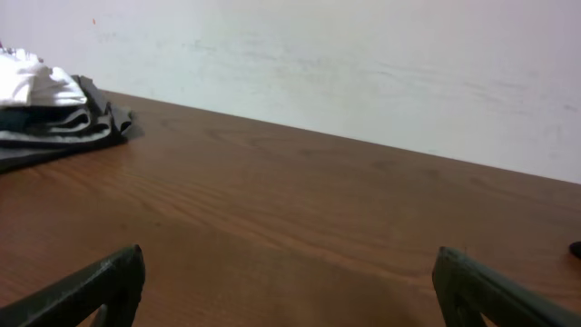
Operator: I want the one farther from the camera, pixel (450, 224) or pixel (461, 176).
A: pixel (450, 224)
B: pixel (461, 176)
Robot: B
Operator: Please tell me the depth of pixel (413, 223) as seen from the camera.
A: 591 mm
B: 390 mm
Robot: B
Operator: need distance pixel (450, 224) to pixel (461, 176)
A: 104 mm
B: 158 mm
Robot: B
Operator: Give me the depth of pixel (179, 210).
A: 376 mm
B: 807 mm
Robot: A
Operator: Is pixel (246, 163) further away from the camera than pixel (93, 270)?
A: No
B: Yes
Robot: B
